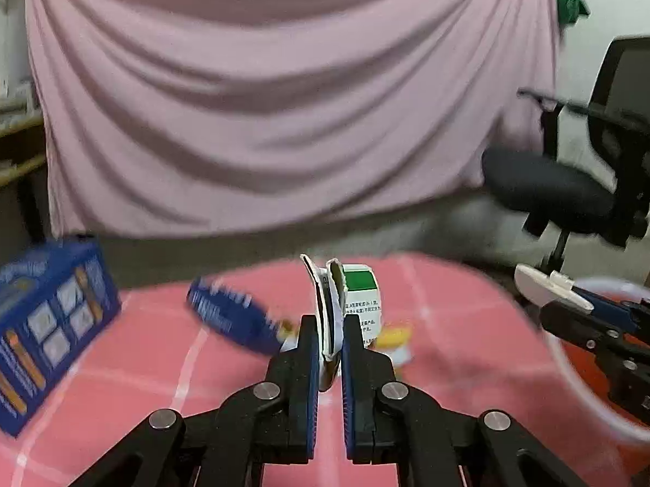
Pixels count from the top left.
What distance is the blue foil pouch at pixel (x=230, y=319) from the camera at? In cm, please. Depth: 27.3 cm.
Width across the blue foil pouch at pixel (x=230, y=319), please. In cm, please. 4.4 cm or so.
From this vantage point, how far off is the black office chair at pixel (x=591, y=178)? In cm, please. I'd estimate 68.5 cm.
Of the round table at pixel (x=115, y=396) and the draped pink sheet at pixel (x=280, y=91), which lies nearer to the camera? The round table is closest.
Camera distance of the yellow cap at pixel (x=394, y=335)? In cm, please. Its depth is about 26.2 cm.
